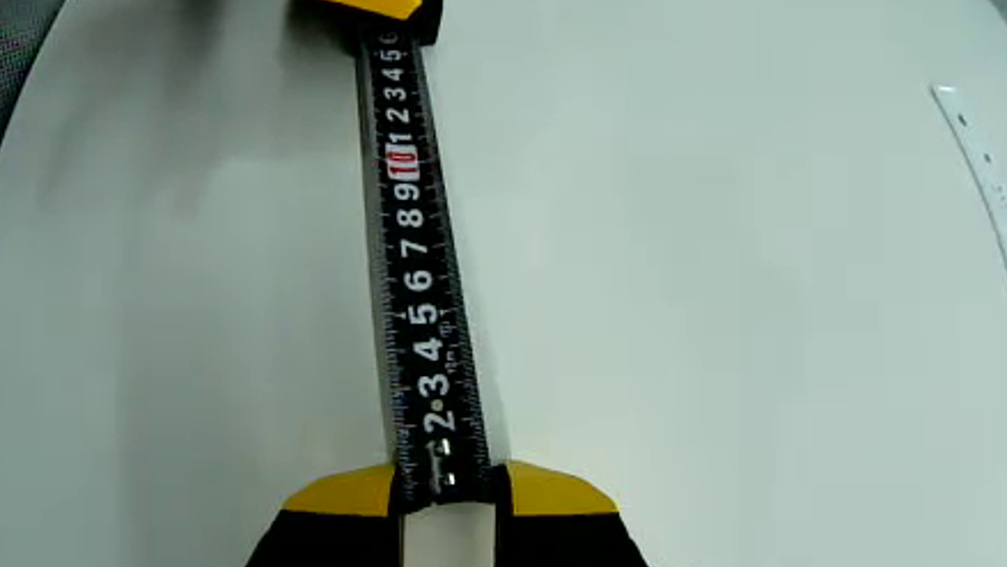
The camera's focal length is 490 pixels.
Measured across, the black tape measure comes to 22 mm.
